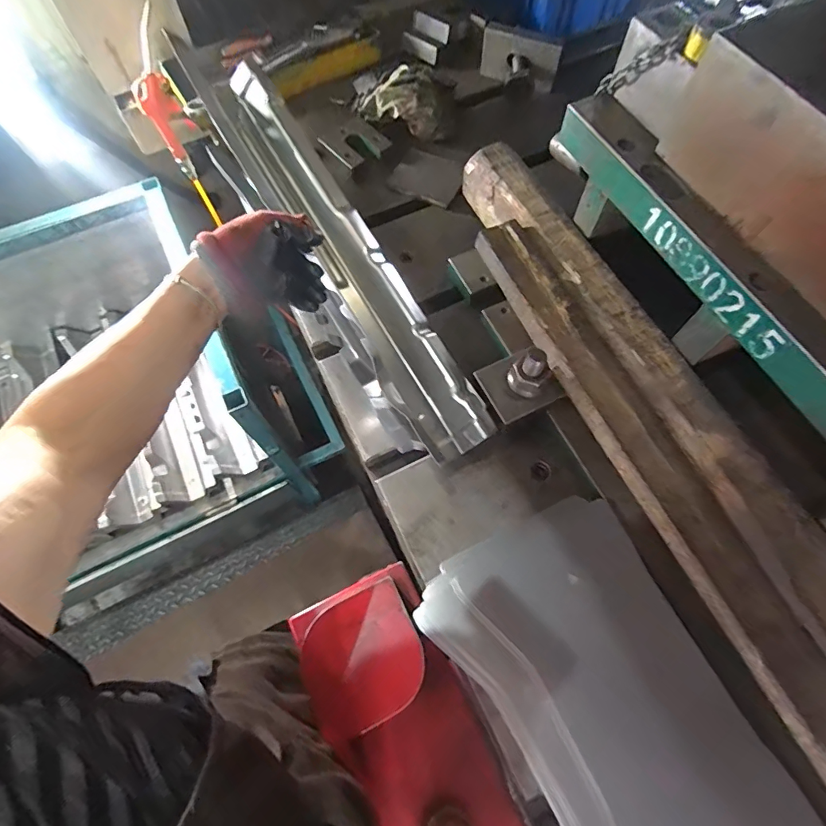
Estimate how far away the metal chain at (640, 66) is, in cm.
50.5
